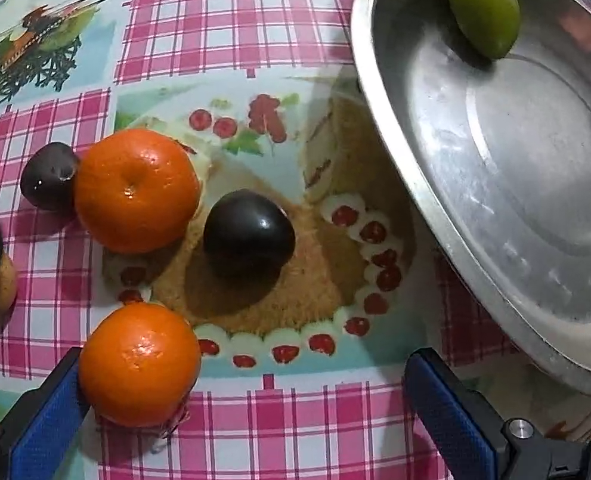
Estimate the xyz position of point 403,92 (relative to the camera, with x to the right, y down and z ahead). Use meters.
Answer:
(0.045, -0.060, 0.137)

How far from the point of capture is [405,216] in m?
0.130

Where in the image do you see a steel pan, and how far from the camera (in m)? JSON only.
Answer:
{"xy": [549, 218], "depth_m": 0.135}

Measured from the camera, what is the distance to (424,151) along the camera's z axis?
0.134 metres

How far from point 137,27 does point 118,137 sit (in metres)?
0.094

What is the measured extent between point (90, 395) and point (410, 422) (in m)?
0.101

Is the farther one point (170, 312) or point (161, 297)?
point (161, 297)

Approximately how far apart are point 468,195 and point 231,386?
0.112 m

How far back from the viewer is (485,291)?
0.294 ft

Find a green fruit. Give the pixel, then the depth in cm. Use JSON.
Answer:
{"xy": [485, 10], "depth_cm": 13.3}

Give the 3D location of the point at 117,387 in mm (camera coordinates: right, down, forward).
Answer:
(-44, 37, 78)

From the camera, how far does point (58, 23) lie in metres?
0.148

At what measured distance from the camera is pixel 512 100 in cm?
15.1

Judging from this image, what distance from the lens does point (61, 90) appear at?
135 millimetres

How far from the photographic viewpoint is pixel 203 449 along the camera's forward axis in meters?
0.103

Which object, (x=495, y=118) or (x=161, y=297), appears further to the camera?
(x=495, y=118)

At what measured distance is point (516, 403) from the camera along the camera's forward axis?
111 mm

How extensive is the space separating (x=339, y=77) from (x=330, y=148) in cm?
3.6
